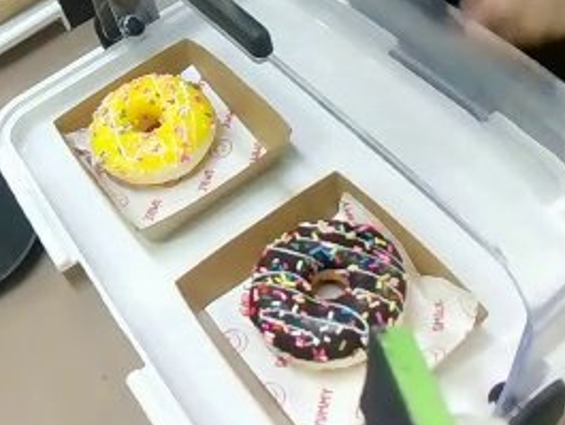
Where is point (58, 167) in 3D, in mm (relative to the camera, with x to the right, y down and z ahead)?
(-171, -33, 571)

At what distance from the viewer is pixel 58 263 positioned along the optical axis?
49.4cm

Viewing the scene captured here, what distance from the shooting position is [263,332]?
44.1 centimetres

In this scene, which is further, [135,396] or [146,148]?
[146,148]

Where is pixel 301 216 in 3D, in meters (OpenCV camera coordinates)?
(0.012, 0.003, 0.492)

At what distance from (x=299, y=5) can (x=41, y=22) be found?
13.64 inches

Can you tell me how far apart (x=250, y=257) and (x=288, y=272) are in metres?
0.044

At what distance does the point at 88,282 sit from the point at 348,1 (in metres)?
0.258

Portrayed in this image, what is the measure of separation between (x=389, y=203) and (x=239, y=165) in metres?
0.112

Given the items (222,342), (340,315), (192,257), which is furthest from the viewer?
(192,257)

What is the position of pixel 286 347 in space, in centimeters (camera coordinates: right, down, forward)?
(0.4, 7.5, 43.0)

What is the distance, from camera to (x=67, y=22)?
67.7 cm

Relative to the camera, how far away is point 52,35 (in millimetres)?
684

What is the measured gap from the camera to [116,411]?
1.502 feet

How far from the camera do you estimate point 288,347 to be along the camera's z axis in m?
0.429

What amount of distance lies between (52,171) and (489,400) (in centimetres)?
36.1

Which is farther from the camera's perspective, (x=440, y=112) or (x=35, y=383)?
(x=35, y=383)

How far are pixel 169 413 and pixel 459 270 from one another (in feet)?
0.631

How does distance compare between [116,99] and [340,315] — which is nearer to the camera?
[340,315]

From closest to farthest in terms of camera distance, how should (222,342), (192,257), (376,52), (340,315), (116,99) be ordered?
(376,52)
(340,315)
(222,342)
(192,257)
(116,99)

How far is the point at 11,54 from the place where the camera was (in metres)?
0.677

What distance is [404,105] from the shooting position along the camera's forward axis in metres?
0.348

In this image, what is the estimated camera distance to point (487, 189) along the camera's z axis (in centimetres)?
32.0
